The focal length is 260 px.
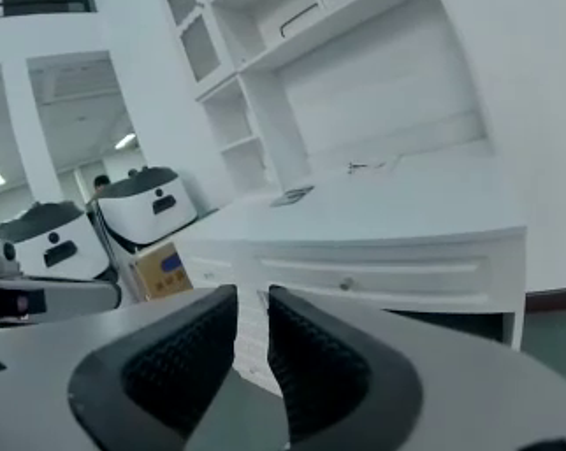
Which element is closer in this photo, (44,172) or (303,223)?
(303,223)

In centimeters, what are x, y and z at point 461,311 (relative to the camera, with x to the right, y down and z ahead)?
(30.6, 16.0, 43.4)

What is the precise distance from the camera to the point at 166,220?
148.5cm

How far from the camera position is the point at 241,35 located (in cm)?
88.6

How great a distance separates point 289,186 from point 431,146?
539mm

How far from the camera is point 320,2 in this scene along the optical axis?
23.41 inches

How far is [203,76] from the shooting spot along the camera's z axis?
3.258 ft

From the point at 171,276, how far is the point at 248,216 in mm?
602

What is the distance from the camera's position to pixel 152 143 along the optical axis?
1.88 m

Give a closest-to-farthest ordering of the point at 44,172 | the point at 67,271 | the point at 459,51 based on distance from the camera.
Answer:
the point at 459,51
the point at 67,271
the point at 44,172

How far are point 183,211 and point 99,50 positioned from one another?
5.852 ft

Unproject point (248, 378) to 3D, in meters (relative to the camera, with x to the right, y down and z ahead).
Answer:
(-0.132, 0.664, 1.127)

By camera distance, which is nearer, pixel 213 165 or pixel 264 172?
pixel 264 172

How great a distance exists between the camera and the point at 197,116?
1429 mm

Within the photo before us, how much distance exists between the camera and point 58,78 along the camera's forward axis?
180.3 centimetres

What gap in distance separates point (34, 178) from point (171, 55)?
4.513 feet

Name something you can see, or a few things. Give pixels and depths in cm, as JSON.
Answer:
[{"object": "dressing table", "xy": [391, 216], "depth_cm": 52.5}]

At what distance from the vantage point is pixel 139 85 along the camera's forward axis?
166.1 cm
